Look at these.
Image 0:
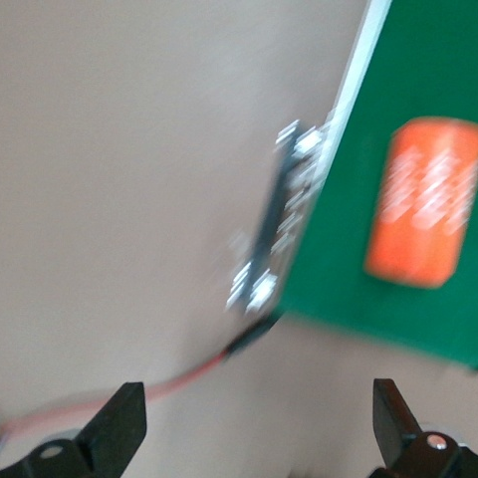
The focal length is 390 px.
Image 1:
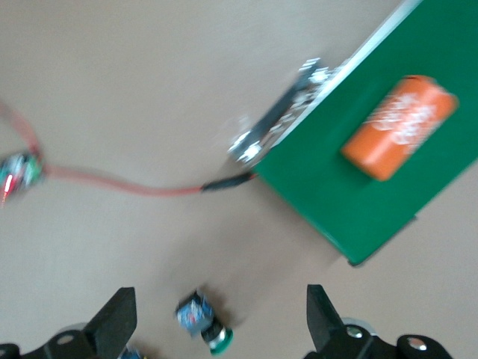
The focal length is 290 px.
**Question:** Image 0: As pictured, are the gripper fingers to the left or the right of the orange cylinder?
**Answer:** left

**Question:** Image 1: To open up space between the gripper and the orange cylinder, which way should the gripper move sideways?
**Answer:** left

